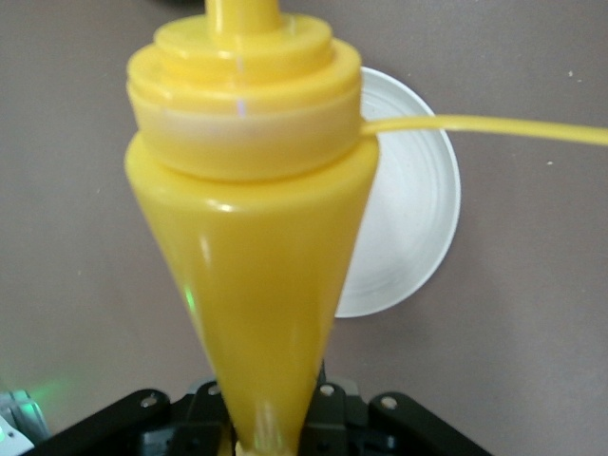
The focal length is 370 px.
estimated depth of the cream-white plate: 287 millimeters
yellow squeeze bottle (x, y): <252, 237>
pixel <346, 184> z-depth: 129 millimeters
